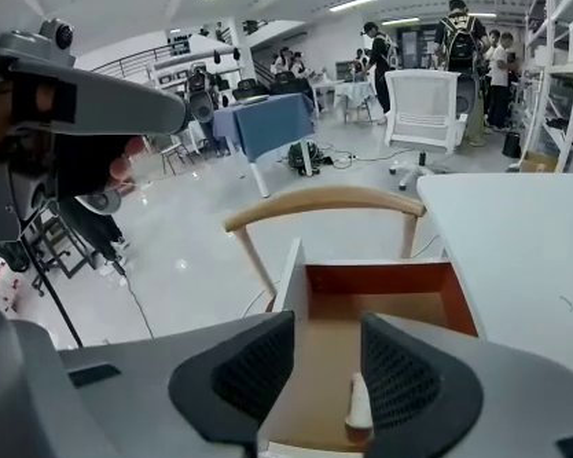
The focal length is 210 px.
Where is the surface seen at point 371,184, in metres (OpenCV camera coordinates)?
(0.709, -0.368, 1.616)

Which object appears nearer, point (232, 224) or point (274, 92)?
point (232, 224)

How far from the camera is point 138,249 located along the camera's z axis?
5.947 ft

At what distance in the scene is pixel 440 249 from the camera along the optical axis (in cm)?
93.7

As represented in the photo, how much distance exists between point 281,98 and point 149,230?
1.794 metres

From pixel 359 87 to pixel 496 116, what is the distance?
2.358 meters

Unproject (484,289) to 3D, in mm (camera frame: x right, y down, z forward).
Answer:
(155, 54, 119)

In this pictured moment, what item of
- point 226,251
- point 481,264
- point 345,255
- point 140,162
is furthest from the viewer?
point 140,162

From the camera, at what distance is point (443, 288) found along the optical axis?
1.101ft

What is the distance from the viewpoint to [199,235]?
171.6 cm

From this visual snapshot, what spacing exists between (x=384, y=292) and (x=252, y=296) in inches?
34.39

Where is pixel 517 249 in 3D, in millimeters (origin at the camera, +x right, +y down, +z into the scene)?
(221, 26, 128)

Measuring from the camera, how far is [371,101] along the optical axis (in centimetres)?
296.3

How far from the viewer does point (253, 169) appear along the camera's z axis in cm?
173.7

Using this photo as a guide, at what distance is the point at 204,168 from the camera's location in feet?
10.160

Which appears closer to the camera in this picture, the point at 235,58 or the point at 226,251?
the point at 226,251

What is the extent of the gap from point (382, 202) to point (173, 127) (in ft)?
1.113

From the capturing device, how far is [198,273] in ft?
4.553

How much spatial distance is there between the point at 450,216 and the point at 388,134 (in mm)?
1389

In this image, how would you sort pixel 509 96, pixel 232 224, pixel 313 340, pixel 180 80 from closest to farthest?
pixel 313 340, pixel 232 224, pixel 509 96, pixel 180 80

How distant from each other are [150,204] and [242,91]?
2.111 meters

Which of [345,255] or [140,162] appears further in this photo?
[140,162]

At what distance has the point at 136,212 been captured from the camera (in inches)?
95.69
